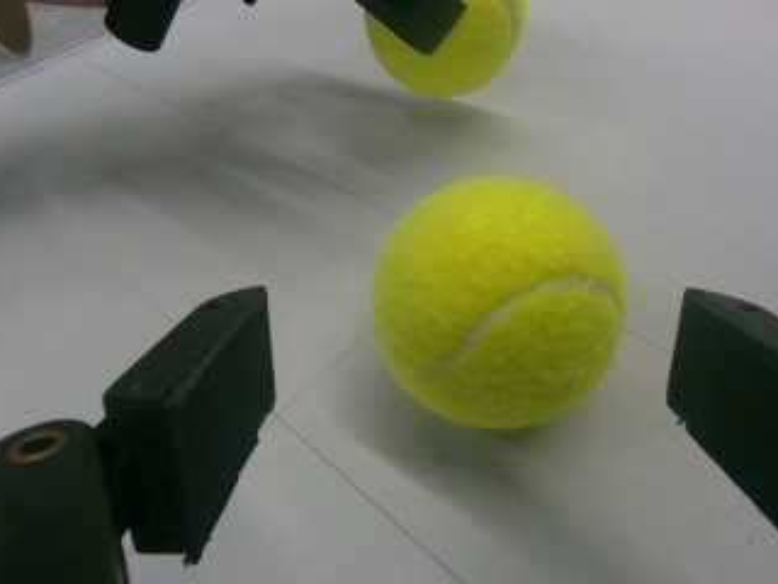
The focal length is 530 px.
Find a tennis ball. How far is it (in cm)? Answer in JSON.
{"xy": [499, 298], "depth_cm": 11.4}
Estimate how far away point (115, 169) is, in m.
0.27
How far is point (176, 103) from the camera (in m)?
0.32
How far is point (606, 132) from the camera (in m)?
0.25
